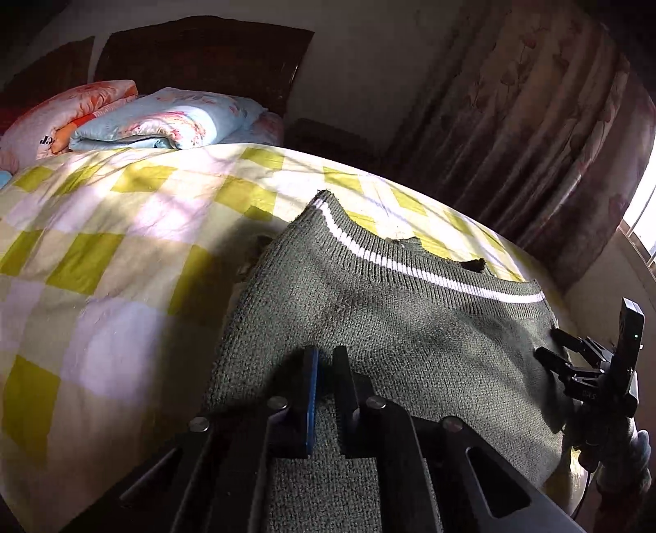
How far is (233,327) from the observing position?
0.105 metres

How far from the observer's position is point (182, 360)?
4.49 inches

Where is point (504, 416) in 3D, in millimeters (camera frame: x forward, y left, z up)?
(119, -121, -87)

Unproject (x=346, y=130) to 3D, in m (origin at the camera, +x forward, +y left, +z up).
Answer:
(1.474, -0.159, 1.053)

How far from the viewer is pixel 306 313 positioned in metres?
0.134

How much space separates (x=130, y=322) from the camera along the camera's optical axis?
110mm

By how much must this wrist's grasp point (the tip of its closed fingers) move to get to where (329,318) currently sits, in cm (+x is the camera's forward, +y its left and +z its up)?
(0.9, -0.3, 1.7)

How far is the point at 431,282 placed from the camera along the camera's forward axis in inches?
7.66

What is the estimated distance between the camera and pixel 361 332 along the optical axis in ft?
0.459

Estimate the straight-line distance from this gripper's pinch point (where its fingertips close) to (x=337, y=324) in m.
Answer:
0.018

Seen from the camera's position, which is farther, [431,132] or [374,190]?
[431,132]

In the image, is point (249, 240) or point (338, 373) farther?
point (249, 240)

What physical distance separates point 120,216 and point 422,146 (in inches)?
56.18

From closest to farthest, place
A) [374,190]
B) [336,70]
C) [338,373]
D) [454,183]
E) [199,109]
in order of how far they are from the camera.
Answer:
[338,373] → [374,190] → [199,109] → [454,183] → [336,70]

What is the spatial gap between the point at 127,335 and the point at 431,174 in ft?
4.267

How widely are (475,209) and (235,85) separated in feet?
4.788

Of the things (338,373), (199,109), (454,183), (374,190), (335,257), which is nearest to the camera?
(338,373)

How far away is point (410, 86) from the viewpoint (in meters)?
1.184

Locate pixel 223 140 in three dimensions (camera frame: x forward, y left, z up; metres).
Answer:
(0.759, 0.364, 0.528)

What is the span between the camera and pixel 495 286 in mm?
234

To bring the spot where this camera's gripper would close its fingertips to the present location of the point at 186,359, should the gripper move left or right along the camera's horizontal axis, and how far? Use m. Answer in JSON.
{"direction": "left", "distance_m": 0.072}

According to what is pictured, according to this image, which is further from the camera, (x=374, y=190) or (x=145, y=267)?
(x=374, y=190)

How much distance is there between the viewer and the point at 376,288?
168mm

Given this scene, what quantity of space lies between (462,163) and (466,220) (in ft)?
2.191

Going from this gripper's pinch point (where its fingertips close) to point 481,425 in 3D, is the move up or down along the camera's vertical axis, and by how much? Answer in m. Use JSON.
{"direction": "down", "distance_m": 0.050}

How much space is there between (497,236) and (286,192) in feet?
1.585

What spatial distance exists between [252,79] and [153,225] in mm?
1525
